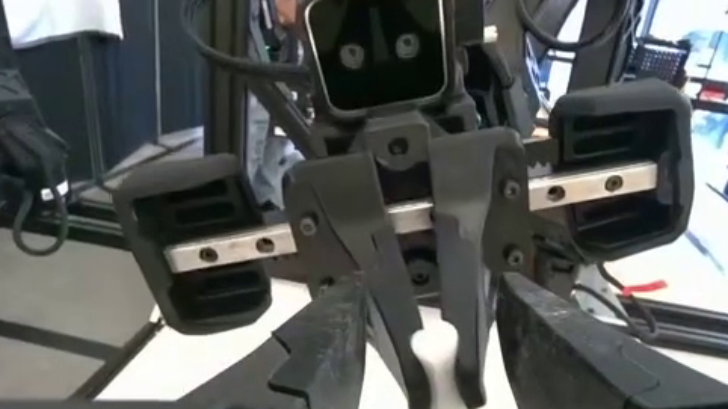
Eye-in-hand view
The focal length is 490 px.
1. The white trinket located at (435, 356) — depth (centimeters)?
10.5
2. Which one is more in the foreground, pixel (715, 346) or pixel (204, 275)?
pixel (204, 275)
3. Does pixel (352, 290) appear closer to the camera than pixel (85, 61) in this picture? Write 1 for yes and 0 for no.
1
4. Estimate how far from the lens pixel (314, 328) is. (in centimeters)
7.8
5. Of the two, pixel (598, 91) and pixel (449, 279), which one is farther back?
pixel (598, 91)
